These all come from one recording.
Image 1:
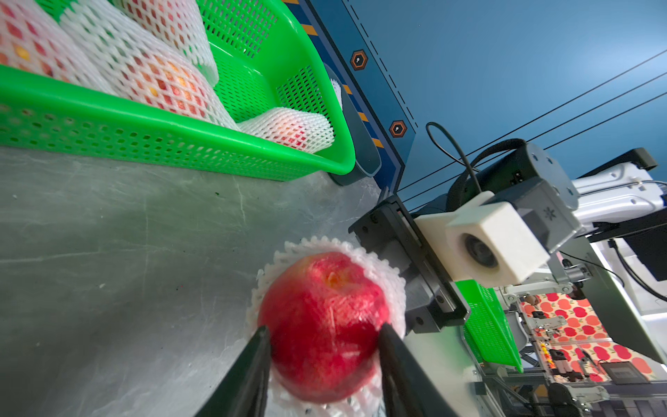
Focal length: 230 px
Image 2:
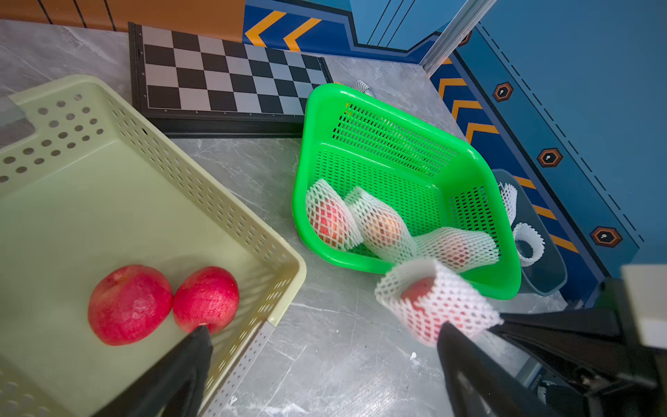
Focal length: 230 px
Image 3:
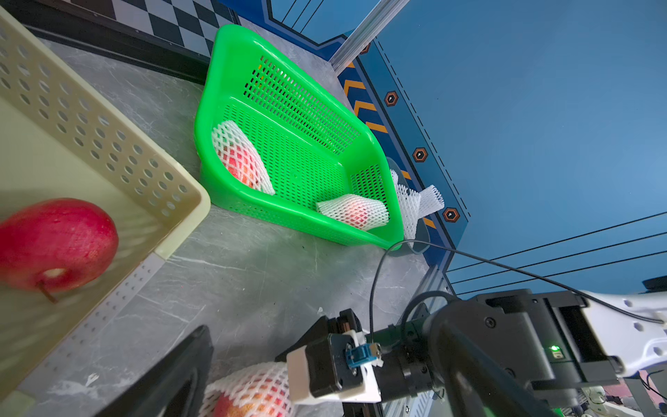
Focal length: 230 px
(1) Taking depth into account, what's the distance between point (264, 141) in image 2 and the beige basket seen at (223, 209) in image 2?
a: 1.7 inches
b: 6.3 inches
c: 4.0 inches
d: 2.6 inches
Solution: b
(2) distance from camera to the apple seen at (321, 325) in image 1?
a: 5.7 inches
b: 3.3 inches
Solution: b
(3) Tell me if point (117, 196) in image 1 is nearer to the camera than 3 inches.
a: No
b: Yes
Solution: a
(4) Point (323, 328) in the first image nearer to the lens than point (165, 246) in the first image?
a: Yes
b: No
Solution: a
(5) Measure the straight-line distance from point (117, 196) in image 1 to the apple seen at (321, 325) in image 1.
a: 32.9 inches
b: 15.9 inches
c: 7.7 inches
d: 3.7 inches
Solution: c
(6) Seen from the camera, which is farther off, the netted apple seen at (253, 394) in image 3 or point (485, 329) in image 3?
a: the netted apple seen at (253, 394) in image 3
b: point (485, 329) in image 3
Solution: a
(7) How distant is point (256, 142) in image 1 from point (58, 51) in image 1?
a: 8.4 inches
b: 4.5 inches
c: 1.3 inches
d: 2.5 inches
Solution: b
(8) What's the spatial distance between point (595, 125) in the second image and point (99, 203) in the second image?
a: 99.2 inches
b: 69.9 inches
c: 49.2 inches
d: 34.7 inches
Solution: d
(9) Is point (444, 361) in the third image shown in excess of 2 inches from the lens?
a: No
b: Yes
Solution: b
